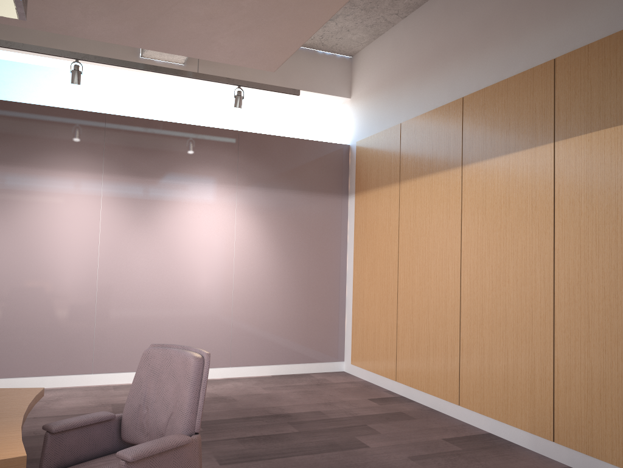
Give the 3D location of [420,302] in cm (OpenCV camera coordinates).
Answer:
(114, 72, 565)

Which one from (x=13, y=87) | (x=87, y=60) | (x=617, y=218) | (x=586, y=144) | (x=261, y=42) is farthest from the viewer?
(x=13, y=87)

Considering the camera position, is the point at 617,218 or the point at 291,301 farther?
the point at 291,301

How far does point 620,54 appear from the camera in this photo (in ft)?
12.0

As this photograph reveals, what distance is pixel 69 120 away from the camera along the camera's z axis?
596 cm

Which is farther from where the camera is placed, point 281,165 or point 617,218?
point 281,165

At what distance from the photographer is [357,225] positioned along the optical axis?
23.0 feet

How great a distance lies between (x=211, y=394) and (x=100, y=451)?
3.09 metres

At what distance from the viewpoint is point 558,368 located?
4.01m

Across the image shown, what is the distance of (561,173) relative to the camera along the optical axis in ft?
13.3

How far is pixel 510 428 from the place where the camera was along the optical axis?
442cm

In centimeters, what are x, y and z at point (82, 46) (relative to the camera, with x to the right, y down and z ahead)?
(-257, -211, 606)

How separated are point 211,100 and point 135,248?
7.09 ft

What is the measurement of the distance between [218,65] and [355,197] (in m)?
2.40

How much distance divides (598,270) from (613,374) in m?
0.70

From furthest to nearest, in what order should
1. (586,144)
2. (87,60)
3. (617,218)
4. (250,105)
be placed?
(250,105) > (87,60) > (586,144) > (617,218)

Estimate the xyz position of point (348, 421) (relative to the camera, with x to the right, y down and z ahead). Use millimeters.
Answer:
(331, 1683, 4854)

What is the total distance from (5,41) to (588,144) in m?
4.76

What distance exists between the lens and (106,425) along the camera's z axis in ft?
8.85

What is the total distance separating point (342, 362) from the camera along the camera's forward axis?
7.17m

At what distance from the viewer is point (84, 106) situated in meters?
6.34

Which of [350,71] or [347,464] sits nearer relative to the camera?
[347,464]

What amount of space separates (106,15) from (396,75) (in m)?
3.53
